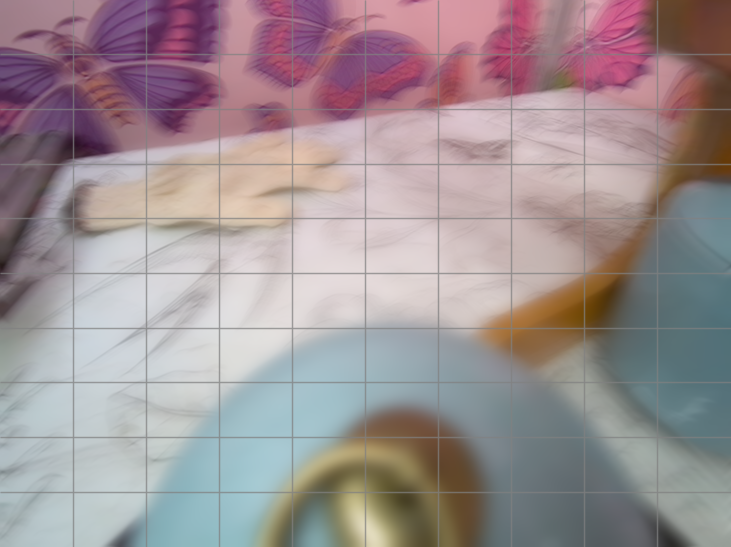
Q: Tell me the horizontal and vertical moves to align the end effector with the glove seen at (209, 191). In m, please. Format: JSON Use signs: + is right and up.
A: {"right_m": -0.153, "up_m": 0.002}
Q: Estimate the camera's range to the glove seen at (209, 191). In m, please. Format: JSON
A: {"value_m": 0.280}
